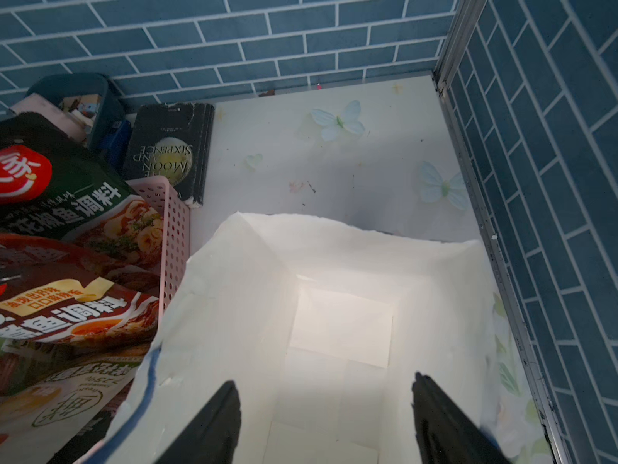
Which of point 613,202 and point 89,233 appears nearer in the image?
point 613,202

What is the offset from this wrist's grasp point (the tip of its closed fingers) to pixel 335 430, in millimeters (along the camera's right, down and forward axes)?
(33, 206, 261)

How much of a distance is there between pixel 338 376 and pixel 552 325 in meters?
0.327

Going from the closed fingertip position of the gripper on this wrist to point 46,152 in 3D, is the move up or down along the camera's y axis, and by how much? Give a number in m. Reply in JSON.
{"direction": "up", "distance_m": 0.134}

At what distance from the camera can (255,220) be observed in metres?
0.191

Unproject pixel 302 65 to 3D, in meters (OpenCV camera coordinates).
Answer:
(-0.011, -0.323, 0.555)

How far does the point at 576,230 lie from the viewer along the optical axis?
1.043 feet

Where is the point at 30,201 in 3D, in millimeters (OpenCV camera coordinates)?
(-310, -31, 305)

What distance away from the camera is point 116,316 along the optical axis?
0.327 metres

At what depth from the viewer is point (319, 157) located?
1.714 feet

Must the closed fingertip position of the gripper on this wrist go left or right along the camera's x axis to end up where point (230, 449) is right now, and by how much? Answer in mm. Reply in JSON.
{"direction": "left", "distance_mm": 31}

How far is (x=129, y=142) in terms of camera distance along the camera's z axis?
0.539m

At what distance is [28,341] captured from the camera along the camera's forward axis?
0.309m

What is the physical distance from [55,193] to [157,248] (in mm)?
152

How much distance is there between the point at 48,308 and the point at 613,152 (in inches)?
24.53

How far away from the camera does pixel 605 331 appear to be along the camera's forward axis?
0.952 ft

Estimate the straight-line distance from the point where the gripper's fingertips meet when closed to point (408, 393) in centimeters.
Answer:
23.5

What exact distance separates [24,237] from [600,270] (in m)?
0.619

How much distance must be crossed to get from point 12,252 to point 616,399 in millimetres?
663

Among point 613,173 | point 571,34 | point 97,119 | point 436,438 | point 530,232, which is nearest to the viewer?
point 436,438

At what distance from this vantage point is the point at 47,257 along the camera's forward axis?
277 millimetres

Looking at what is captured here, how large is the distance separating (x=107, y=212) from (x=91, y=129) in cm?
24.7

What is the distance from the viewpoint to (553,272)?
359 mm

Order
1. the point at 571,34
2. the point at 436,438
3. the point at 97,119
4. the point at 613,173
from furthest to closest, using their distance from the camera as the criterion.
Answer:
1. the point at 97,119
2. the point at 571,34
3. the point at 613,173
4. the point at 436,438

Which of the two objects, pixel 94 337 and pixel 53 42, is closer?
pixel 94 337

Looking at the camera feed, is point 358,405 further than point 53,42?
No

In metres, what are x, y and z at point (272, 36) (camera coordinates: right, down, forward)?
(-0.068, -0.344, 0.506)
